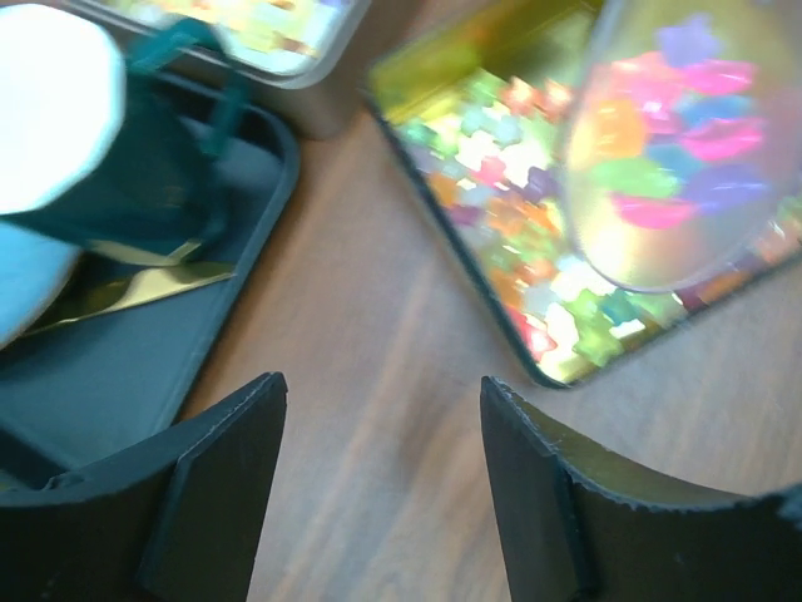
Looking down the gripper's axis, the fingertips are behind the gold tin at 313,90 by 0.16m.
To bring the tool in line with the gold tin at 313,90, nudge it left.
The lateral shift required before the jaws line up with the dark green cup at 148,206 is 0.10m to the left.
